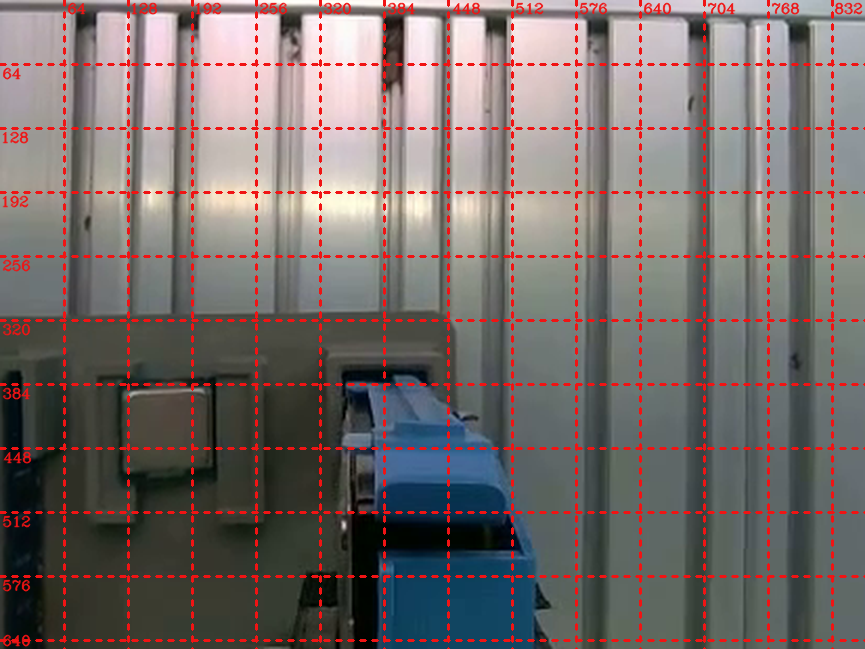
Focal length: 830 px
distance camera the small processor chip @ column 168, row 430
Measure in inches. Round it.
Approximately 12 inches.
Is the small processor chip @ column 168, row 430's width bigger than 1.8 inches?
Nope.
